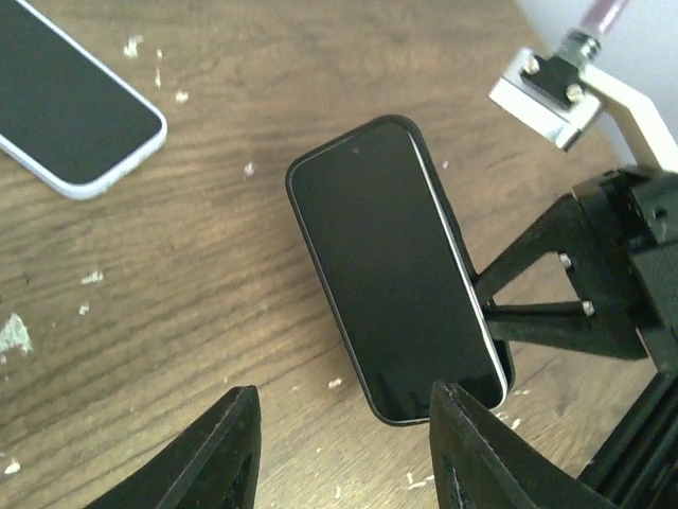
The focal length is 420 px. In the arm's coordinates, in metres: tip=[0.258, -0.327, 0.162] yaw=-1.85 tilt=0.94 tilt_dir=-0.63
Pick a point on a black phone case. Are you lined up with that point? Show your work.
Black phone case: pixel (502, 347)
Going straight down, the gripper lands at: (223, 429)
Offset right in the image: about 0.112 m
Offset up in the image: about 0.036 m
Image right, in the arm's axes = (cos(yaw), sin(yaw)) = (cos(-1.85), sin(-1.85)) = (-0.276, -0.961)
Image up, in the arm's axes = (-sin(yaw), cos(yaw)) = (0.961, -0.276)
Move = offset right * image right + offset up * image up = 0.112 * (-0.276, -0.961) + 0.036 * (0.961, -0.276) = (0.004, -0.118) m
New position = tip + move = (0.258, -0.327) + (0.004, -0.118) = (0.262, -0.445) m
Distance to move = sqrt(0.004^2 + (-0.118)^2) = 0.118 m
Lined up (within 0.02 m)? 0.118 >= 0.02, so no
